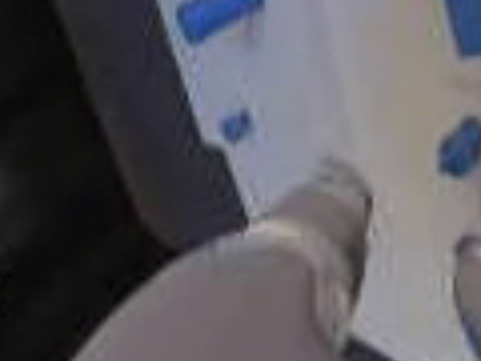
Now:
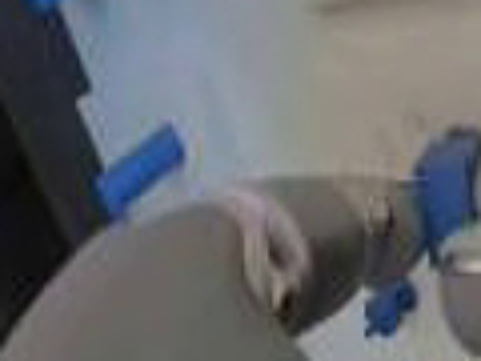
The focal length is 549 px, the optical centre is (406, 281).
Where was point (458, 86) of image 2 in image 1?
out of view
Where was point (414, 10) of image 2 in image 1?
out of view
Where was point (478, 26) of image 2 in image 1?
out of view
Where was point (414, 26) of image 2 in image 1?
out of view
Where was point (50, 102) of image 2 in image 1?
out of view
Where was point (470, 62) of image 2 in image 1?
out of view
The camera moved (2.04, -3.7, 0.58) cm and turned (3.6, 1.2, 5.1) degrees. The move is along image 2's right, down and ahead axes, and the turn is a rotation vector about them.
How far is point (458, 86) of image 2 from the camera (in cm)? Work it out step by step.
Match in image 1: out of view, so can't triangulate
Depth ≈ 13.3 cm
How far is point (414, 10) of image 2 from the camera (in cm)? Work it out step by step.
Match in image 1: out of view, so can't triangulate
Depth ≈ 13.2 cm
